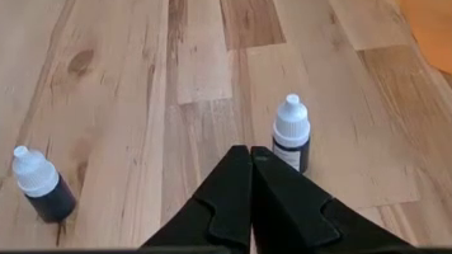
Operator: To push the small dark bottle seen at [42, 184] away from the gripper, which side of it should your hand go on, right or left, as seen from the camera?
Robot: right
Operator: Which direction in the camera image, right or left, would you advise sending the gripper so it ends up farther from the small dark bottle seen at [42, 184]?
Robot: right
